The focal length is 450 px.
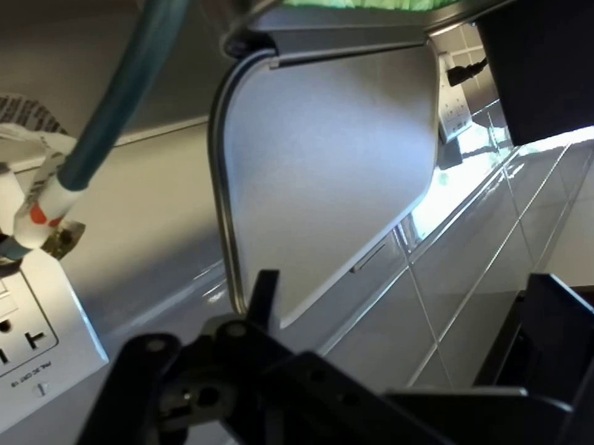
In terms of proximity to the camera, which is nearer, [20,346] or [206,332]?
[206,332]

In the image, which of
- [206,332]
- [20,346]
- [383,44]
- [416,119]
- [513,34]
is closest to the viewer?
[206,332]

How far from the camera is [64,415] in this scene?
22.1 centimetres

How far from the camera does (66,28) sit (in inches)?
9.91

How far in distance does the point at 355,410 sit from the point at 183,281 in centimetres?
22.7

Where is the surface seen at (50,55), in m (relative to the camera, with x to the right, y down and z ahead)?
(-0.130, -0.088, 0.243)

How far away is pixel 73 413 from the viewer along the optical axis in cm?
22.5

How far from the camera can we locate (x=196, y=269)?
296 mm

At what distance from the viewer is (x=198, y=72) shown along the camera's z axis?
12.66 inches

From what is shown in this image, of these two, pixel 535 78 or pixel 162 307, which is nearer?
pixel 162 307

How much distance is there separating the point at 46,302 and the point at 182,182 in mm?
113

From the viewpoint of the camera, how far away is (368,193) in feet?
0.811

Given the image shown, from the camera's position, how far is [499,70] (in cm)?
43.6

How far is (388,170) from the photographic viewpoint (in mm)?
266

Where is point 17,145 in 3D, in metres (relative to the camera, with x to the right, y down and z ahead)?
(-0.132, -0.036, 0.218)

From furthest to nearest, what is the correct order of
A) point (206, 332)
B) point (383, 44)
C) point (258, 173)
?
point (383, 44), point (258, 173), point (206, 332)

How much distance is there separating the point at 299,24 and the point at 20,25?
6.04 inches

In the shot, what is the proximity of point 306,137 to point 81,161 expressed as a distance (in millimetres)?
100

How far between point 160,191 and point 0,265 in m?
0.124

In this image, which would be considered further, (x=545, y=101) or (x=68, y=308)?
(x=545, y=101)

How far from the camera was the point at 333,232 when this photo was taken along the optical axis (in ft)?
0.723

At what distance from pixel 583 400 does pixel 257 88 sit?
0.441 ft

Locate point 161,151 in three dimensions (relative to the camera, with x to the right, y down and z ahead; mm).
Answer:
(-86, -45, 291)
